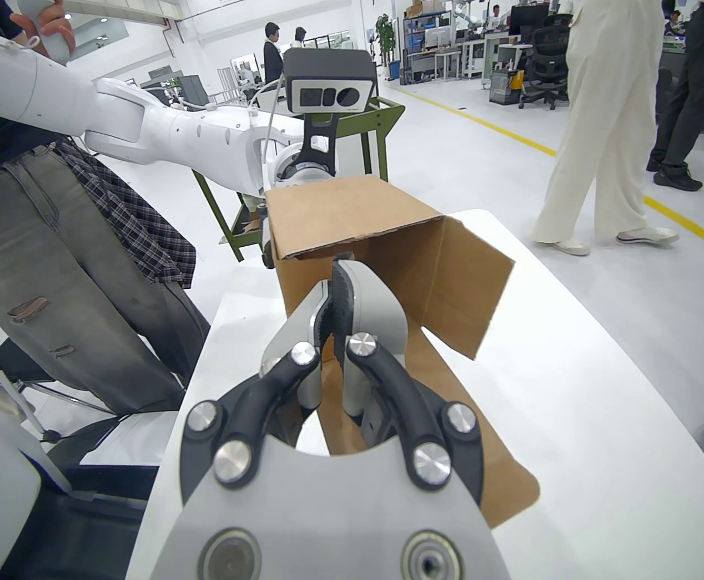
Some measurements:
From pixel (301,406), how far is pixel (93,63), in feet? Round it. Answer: About 21 ft
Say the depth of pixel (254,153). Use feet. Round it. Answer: About 1 ft
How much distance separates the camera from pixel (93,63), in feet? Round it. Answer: About 11 ft
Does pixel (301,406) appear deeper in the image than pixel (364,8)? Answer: No
